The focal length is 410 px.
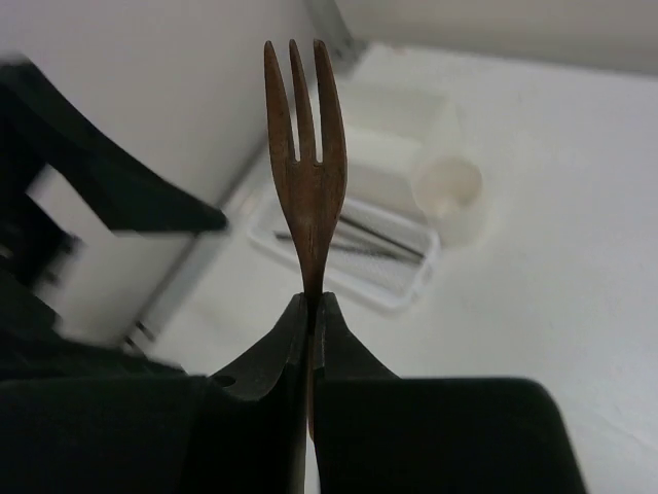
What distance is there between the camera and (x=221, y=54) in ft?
2.215

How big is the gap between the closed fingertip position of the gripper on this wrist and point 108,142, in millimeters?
133

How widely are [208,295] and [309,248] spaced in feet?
1.691

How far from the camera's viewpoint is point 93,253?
2.057ft

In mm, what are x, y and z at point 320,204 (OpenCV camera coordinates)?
(-3, -14, 128)

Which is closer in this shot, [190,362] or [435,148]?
[435,148]

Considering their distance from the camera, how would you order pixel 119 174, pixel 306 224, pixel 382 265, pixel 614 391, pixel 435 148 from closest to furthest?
pixel 306 224
pixel 119 174
pixel 614 391
pixel 435 148
pixel 382 265

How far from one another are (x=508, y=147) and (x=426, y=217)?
6.67 inches

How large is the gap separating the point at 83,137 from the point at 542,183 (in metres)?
0.471

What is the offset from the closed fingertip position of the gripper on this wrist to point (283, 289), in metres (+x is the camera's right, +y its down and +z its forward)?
(-0.061, 0.036, 0.413)

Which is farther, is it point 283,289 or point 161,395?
point 283,289

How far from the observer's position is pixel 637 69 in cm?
50.2

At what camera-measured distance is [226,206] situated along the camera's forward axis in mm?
715

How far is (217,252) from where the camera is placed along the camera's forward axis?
2.127 feet

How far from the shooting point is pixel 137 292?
71.3 centimetres

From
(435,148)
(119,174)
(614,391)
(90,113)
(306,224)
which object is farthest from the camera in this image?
(90,113)

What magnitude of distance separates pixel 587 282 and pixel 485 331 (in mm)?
115

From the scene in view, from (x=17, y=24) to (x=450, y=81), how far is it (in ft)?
1.826

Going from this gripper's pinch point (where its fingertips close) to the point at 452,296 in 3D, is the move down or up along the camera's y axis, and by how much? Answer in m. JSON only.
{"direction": "down", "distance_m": 0.035}

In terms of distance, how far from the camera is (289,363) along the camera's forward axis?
3.29 inches

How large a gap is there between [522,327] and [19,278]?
0.424 meters

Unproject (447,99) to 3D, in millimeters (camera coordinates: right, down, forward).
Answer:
(133, -172, 462)

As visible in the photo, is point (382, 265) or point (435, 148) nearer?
point (435, 148)

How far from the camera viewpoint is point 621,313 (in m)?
0.392

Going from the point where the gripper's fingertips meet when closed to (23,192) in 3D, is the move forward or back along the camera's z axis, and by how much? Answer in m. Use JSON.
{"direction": "forward", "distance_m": 0.037}

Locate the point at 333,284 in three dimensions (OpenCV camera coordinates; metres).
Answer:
(0.003, 0.045, 0.535)

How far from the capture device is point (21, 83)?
17.1 centimetres
